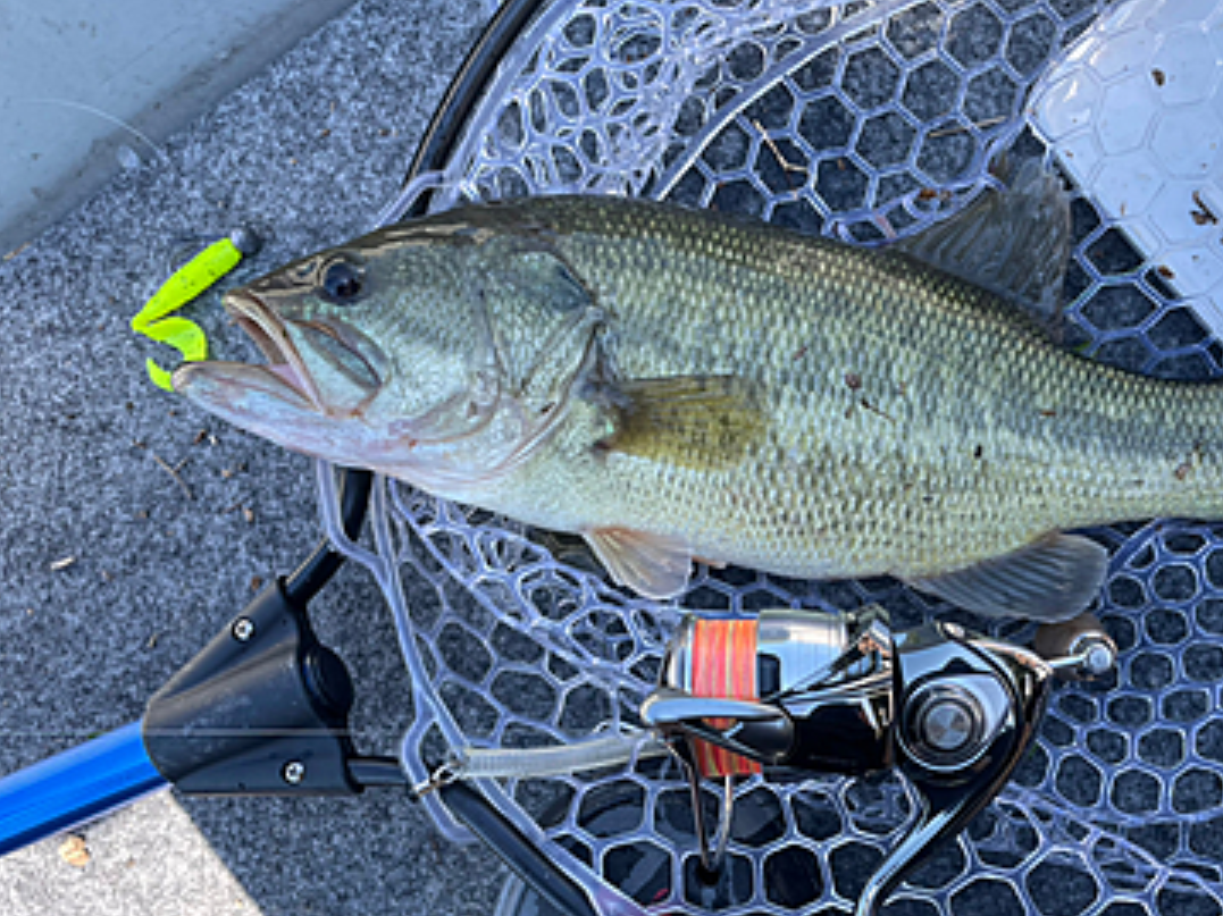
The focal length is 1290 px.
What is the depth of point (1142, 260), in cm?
43.5
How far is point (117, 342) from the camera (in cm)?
48.9
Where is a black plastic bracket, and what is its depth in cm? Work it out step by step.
Location: (257, 709)
Opposite edges: (165, 778), (335, 655)
Apparent size = √((335 - 165)² + (778 - 655)²) = 210 px
Physical size ≈ 6.1 cm
Depth = focal length · physical size / apparent size = 1290 · 6.1 / 210 = 37.5 cm
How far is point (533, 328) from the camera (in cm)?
35.1
